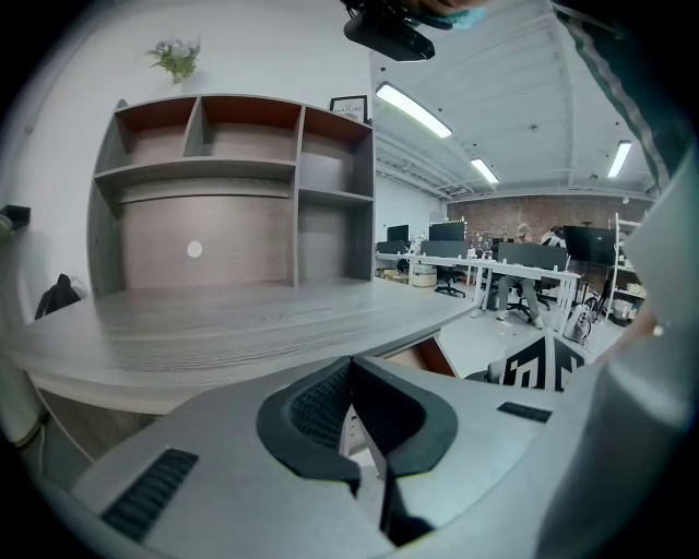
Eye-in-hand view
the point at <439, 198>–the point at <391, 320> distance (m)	5.88
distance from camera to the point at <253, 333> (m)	0.19
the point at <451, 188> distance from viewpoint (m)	4.18
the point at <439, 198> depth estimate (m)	4.68
